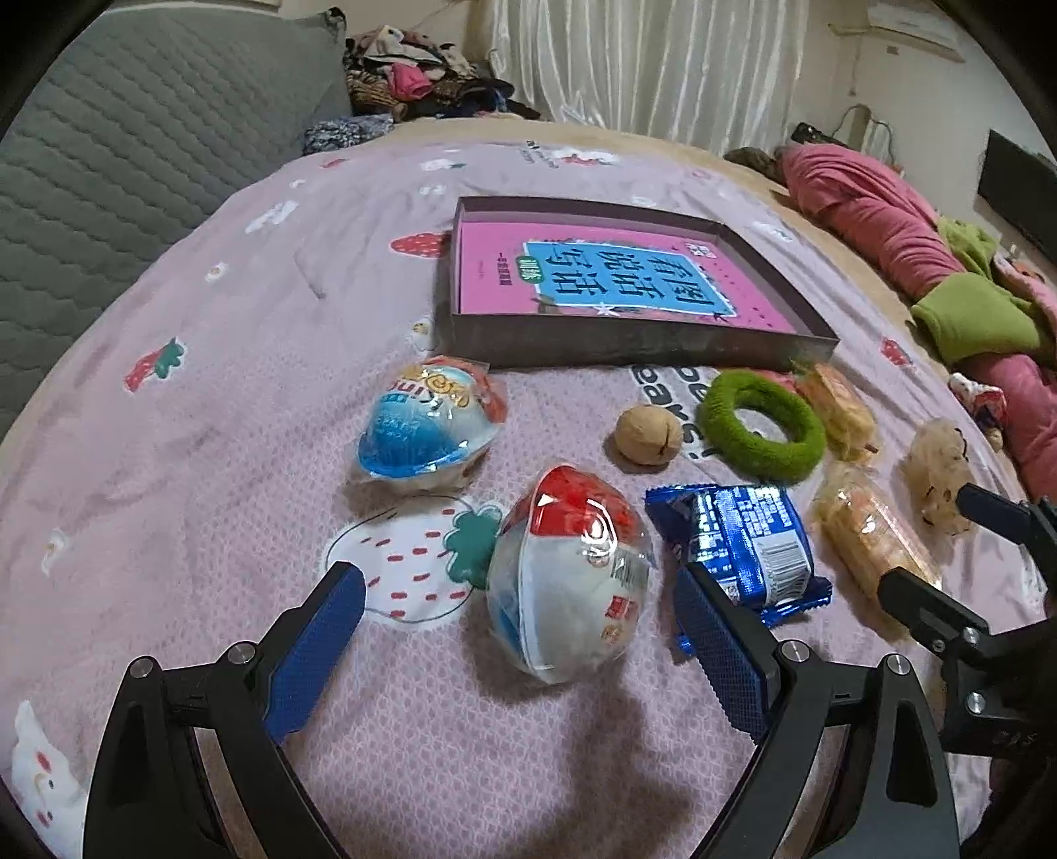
**Question:** Is the walnut farther from the camera than the blue snack pack, or is it the other way around?
1: the walnut 2: the blue snack pack
**Answer:** 1

**Question:** teleop here, will the walnut fit between the pads at 1.4 cm open?
1: Yes 2: No
**Answer:** 2

**Question:** Depth estimate for the red-topped wrapped egg toy @ 570,575, please.
1: 6.6 cm 2: 30.3 cm 3: 18.3 cm 4: 11.0 cm
**Answer:** 4

**Question:** Would you mind estimating how wide the blue-topped egg toy @ 429,423 is?
1: 4.7 cm 2: 3.0 cm
**Answer:** 1

**Question:** Camera-wise, the purple strawberry-print bedspread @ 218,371 or the blue-topped egg toy @ 429,423, which is closer?
1: the blue-topped egg toy 2: the purple strawberry-print bedspread
**Answer:** 1

